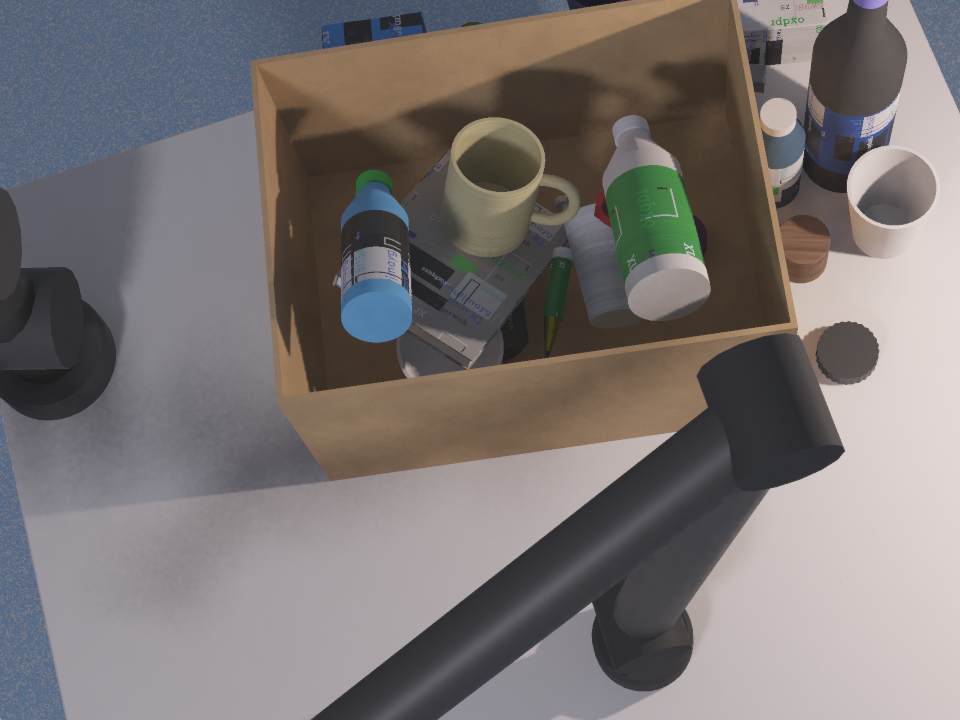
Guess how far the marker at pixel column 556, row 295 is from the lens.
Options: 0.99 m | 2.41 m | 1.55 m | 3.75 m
1.55 m
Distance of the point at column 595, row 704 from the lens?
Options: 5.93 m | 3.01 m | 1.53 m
1.53 m
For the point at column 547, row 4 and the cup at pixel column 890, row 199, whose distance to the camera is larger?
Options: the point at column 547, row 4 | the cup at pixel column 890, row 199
the point at column 547, row 4
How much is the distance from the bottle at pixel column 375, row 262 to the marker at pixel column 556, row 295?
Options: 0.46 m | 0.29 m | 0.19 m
0.19 m
